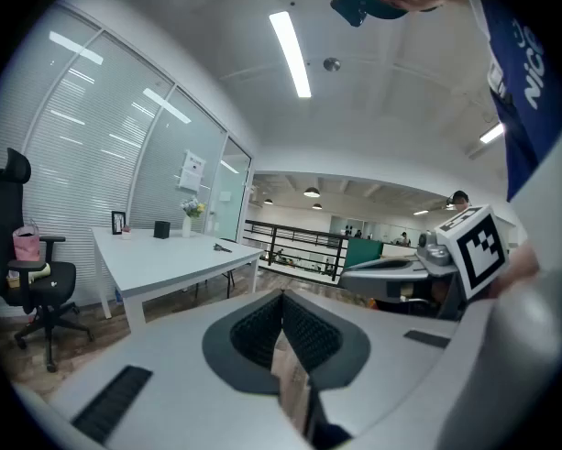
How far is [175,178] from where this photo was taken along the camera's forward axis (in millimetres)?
1339

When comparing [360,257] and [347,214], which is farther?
[347,214]

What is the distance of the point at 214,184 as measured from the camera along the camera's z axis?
1.973m

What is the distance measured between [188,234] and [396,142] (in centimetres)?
373.6

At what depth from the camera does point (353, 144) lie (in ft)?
7.701

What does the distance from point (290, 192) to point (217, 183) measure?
3116 mm

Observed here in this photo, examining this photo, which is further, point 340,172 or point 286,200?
point 286,200

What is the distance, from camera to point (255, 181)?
15.183ft

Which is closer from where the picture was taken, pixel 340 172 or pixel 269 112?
pixel 340 172

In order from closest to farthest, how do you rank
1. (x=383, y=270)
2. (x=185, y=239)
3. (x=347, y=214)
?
(x=383, y=270) < (x=185, y=239) < (x=347, y=214)

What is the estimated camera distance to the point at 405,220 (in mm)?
3846

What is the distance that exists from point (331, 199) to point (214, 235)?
385.4 cm

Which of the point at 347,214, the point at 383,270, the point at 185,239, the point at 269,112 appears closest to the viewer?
the point at 383,270

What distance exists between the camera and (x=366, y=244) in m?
2.180

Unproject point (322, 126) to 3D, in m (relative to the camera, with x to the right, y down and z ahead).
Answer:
(0.879, -2.089, 2.526)

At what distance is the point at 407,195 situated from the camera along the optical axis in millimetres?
3801

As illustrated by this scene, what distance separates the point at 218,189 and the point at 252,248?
5.037 ft

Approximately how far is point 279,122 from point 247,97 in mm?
927

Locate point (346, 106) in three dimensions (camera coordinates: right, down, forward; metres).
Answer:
(1.370, -2.486, 2.227)

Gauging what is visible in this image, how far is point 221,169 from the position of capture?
210.5 cm

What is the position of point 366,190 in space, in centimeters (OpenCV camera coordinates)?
(282.9, -115.8, 411.7)

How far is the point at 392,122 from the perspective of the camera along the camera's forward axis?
2060 mm

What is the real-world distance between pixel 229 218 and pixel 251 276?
5.677 ft
